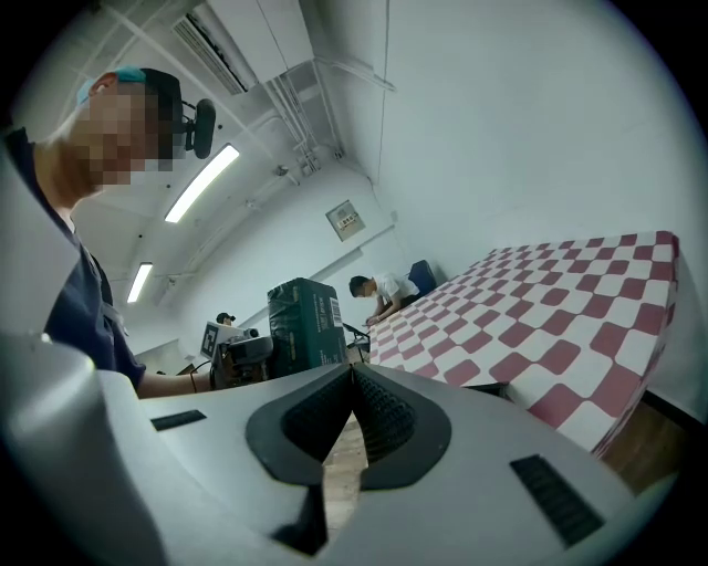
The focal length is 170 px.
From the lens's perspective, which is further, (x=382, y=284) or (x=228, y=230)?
(x=228, y=230)

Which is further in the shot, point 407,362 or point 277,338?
point 407,362

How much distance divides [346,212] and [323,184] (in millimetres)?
678

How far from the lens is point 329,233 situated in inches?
106.65

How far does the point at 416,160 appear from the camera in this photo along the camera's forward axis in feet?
3.798

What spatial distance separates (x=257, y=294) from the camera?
2.894 metres

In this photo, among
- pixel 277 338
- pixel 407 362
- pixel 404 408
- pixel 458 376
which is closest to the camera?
pixel 404 408

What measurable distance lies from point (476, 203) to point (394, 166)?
3.429 feet

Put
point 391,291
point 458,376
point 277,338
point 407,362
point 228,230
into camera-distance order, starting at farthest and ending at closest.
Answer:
point 228,230
point 391,291
point 407,362
point 458,376
point 277,338

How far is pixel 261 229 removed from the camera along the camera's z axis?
276.9 centimetres

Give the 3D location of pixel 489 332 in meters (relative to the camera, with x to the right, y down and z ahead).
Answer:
(0.391, 0.147, 0.394)

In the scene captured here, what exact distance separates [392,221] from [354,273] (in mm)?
1059

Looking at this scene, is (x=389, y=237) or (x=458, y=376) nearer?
(x=458, y=376)

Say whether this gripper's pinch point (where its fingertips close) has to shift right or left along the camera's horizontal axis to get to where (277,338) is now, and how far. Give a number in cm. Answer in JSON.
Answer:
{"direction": "left", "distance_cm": 8.7}

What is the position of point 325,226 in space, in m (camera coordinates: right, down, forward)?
(-0.469, -0.925, 2.697)

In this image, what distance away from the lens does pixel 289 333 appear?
0.595 feet

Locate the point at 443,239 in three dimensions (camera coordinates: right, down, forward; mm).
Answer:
(911, -430, 1565)

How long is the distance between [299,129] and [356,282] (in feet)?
6.893

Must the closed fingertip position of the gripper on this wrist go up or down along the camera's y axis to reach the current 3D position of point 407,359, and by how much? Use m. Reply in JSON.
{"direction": "down", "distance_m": 0.219}

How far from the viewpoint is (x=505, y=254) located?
74.9cm

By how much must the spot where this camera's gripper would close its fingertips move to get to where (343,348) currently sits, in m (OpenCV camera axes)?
(-0.007, 0.038, 0.109)

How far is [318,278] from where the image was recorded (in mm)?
2843

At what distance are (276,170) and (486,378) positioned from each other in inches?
111.13

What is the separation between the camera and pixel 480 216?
2.938 ft

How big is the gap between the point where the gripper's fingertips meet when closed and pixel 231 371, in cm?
21.8

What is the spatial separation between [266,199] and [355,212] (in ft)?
5.476

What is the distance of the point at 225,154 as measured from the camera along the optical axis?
1197mm
